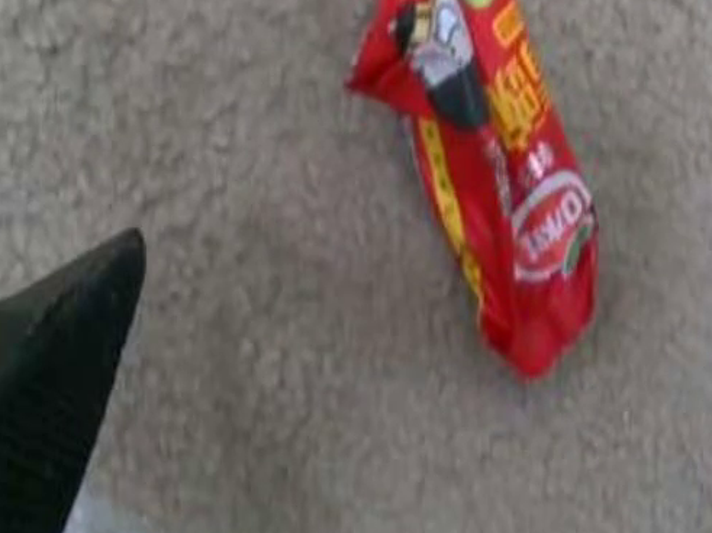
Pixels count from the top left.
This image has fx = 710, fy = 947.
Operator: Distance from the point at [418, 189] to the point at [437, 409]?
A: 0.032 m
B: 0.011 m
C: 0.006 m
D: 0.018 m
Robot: A
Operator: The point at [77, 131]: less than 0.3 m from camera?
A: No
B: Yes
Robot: B
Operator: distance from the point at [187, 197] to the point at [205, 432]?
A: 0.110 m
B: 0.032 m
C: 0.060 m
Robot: B
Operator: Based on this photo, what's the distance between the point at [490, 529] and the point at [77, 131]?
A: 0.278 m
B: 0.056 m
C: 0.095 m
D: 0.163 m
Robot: C
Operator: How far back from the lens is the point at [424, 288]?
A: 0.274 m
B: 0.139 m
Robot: B
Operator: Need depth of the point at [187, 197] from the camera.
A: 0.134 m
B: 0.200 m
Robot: A
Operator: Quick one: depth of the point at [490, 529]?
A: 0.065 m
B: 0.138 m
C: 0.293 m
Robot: B
